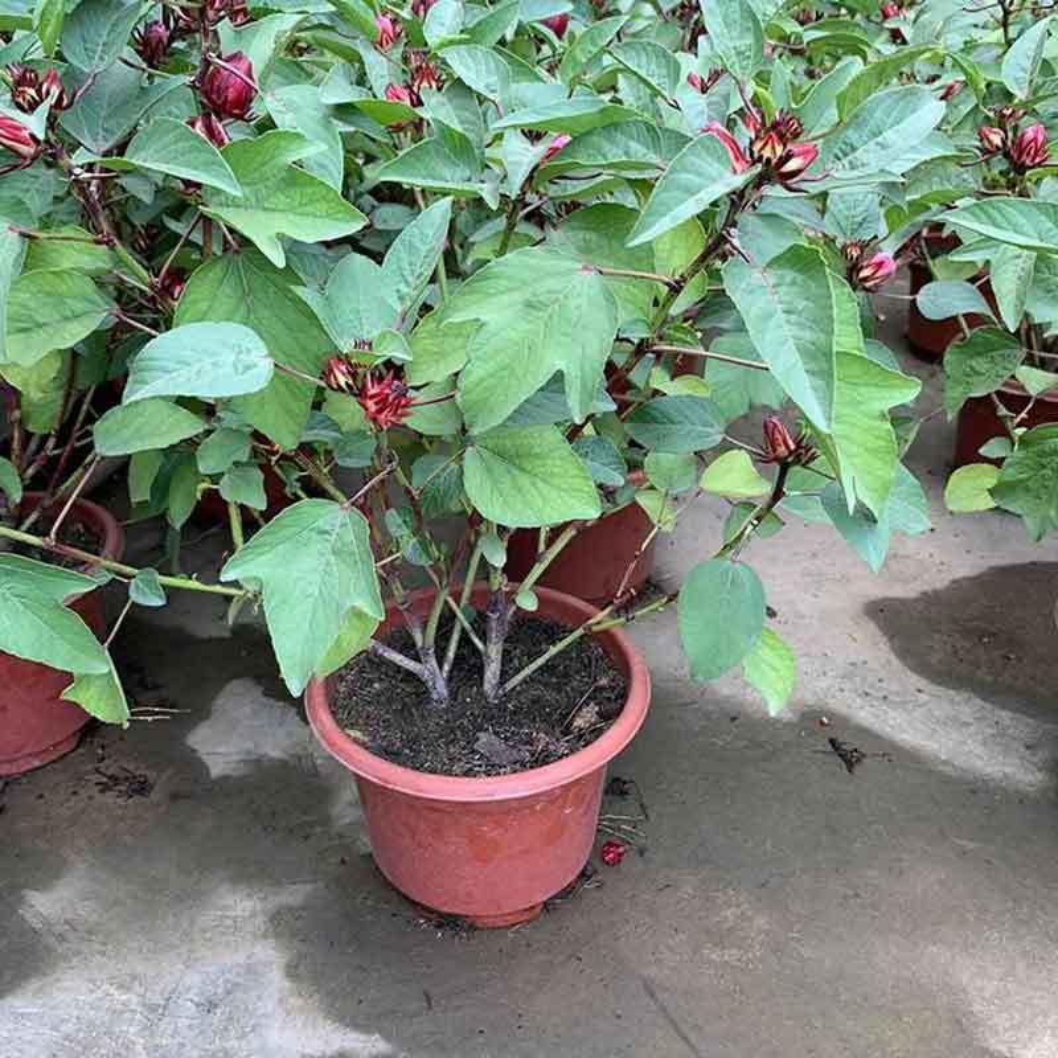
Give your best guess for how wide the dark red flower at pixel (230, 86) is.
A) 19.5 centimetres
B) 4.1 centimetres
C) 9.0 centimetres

B

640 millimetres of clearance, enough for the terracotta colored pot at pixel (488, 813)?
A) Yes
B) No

A

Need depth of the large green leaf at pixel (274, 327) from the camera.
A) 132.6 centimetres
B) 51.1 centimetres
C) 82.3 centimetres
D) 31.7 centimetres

A

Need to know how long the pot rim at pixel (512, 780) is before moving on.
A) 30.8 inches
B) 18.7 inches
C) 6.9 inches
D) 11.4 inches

D

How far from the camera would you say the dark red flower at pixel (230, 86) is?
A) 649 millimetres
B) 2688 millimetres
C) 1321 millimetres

C

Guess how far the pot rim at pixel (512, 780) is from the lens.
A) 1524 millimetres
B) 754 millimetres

A

